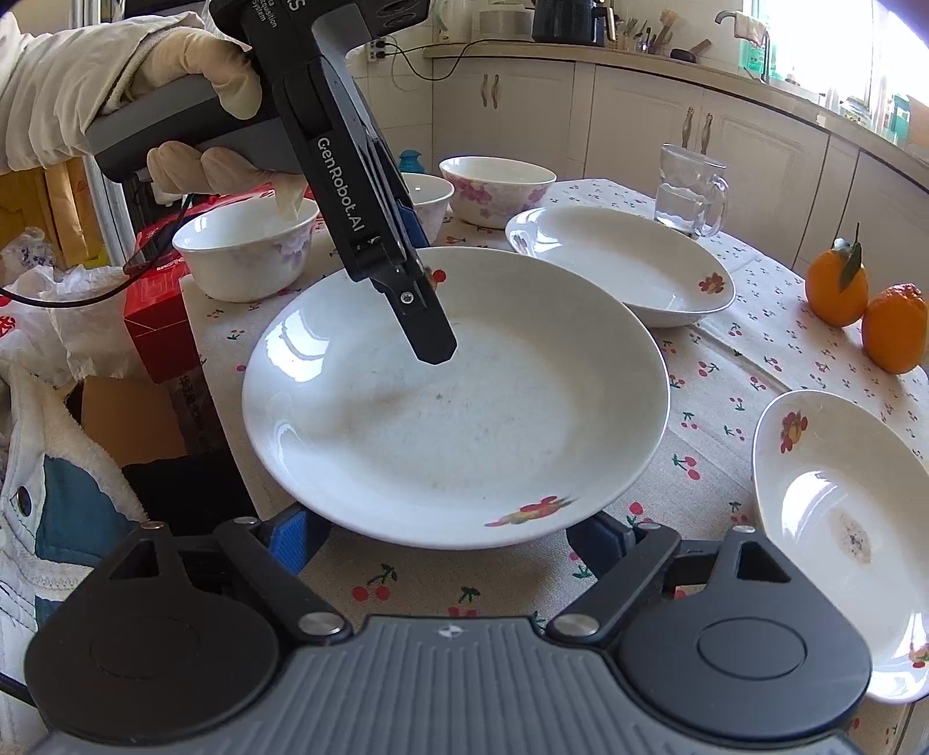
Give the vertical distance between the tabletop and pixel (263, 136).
0.126 metres
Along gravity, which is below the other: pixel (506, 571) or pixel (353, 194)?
Pixel (506, 571)
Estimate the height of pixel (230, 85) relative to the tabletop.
0.152 metres
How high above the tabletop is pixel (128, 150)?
0.135 metres
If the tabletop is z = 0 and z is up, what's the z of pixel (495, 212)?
0.023 metres
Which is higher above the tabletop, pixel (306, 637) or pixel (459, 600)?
Pixel (306, 637)
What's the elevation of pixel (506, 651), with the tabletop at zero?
0.089 metres
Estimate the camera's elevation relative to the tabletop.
0.149 metres
